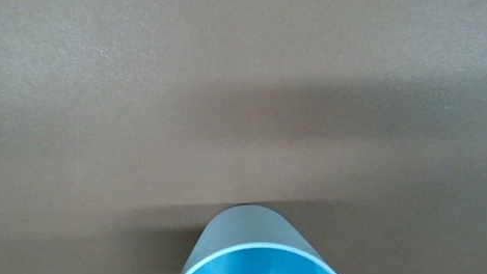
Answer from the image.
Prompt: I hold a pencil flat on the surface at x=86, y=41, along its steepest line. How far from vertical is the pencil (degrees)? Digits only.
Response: 90

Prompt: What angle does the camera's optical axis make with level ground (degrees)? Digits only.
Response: 81

